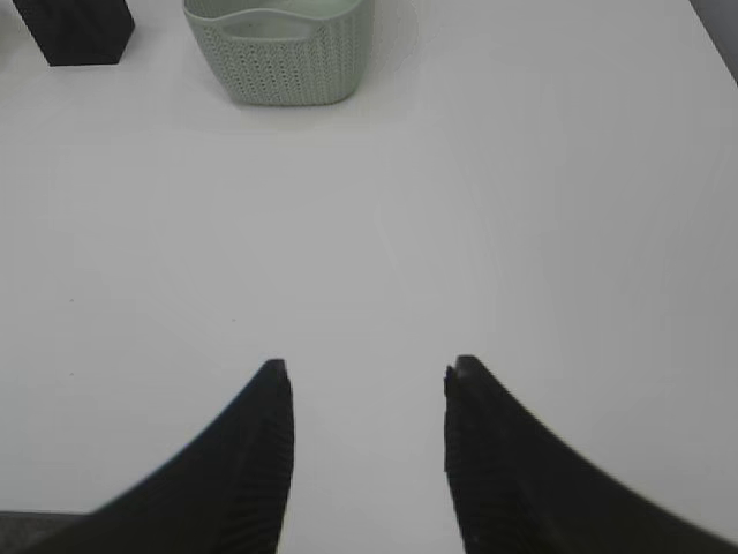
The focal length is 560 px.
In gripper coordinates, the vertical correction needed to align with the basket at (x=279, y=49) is 3.6 centimetres up.
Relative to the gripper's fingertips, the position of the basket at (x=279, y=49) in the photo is higher.
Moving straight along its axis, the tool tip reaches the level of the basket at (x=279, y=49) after 38.0 centimetres.
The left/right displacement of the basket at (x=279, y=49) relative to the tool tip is 6.1 centimetres left.
